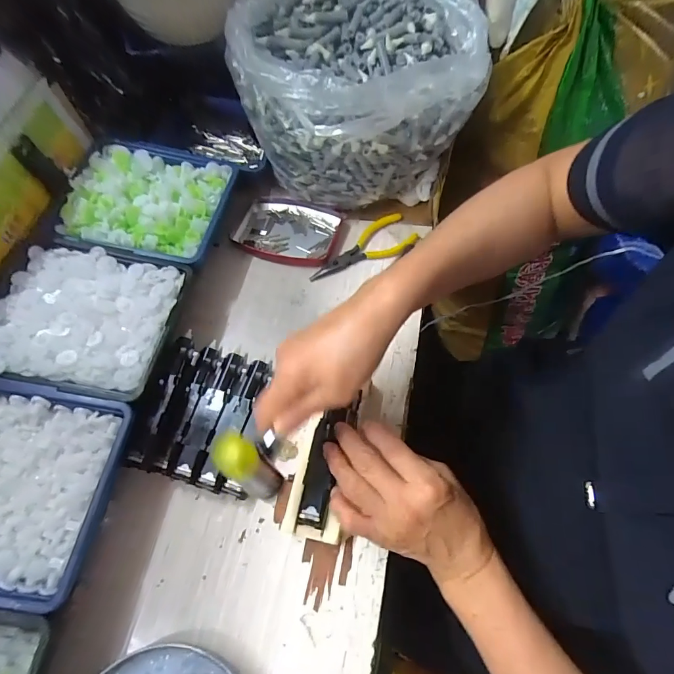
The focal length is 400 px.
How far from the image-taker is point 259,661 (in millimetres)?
286

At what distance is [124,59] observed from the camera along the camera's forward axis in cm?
44.2

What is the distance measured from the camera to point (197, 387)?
1.212 feet

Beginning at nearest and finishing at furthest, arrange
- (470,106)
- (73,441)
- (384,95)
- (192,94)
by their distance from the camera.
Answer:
(73,441)
(384,95)
(470,106)
(192,94)

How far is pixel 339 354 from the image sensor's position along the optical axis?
25.1 centimetres

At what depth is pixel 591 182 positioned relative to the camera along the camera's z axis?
26.8cm

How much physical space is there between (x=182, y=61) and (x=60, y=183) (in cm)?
20.2

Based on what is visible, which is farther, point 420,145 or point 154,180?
point 154,180

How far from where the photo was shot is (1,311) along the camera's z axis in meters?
0.351

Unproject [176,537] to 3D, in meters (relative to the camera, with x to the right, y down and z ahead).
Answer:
(-0.133, 0.166, 0.328)

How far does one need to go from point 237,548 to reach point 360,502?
12.2 centimetres

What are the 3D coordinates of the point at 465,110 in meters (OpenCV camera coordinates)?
(0.128, -0.227, 0.395)

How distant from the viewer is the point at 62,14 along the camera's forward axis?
40.8 cm

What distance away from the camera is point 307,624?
0.293 meters

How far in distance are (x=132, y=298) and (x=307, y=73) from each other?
0.834ft

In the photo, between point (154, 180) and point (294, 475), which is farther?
point (154, 180)

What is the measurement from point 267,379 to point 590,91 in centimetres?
43.9

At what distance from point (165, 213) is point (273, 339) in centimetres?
17.3

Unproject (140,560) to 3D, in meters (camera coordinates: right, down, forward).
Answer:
(-0.160, 0.181, 0.322)

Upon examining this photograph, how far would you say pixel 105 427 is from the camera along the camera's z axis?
31.7 centimetres

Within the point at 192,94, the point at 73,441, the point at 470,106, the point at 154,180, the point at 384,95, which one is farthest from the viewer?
the point at 192,94

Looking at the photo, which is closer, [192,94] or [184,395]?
[184,395]

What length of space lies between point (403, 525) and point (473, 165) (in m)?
0.424
